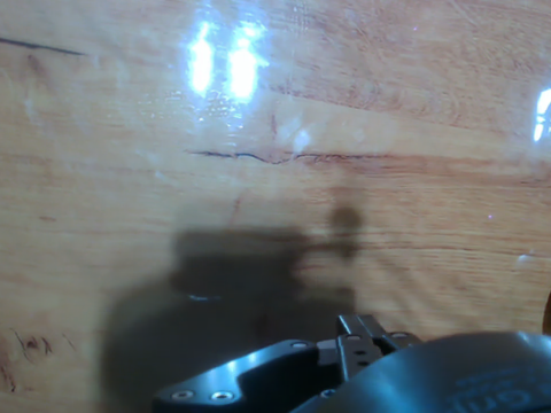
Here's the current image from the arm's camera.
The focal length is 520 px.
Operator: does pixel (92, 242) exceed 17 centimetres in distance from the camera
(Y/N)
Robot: Y.
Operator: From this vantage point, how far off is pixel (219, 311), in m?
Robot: 0.428 metres.
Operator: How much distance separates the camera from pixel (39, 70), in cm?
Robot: 38.5 centimetres.
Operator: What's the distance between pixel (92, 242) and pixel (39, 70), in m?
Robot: 0.135 metres.
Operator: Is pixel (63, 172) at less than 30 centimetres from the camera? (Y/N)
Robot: N.
